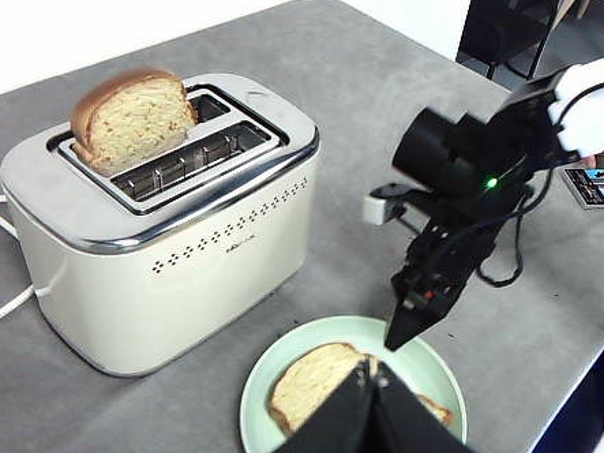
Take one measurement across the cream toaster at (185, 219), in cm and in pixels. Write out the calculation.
Physical span ~ 25.6 cm
Edge pixels: (29, 276), (315, 173)
Span in pixels = sqrt((315 - 29)**2 + (276 - 173)**2) = 304 px
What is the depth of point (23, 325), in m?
0.579
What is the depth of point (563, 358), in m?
0.661
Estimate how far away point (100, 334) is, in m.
0.503
